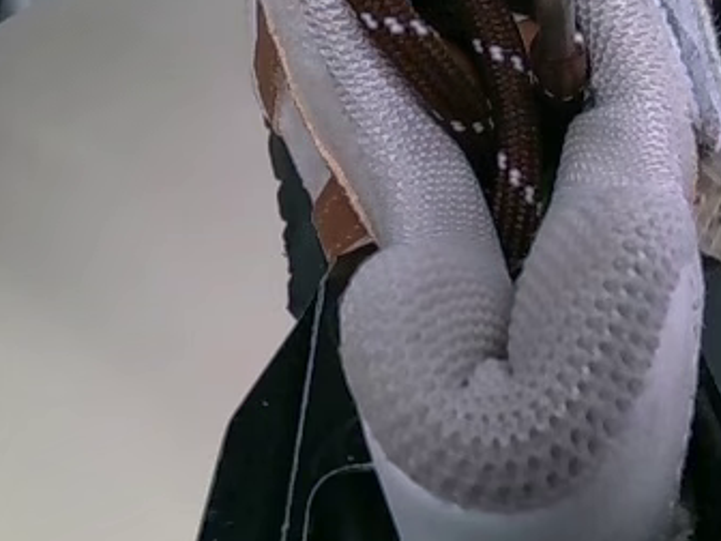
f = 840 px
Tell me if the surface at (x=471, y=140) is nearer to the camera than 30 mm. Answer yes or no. no
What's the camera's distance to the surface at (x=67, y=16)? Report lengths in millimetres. around 322 mm
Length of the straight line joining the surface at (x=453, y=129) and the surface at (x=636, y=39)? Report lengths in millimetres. around 17 mm
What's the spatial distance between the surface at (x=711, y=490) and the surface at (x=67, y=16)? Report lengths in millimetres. around 314 mm
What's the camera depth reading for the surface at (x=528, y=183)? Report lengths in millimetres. around 68 mm
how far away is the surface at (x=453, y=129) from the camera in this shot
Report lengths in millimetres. around 70 mm
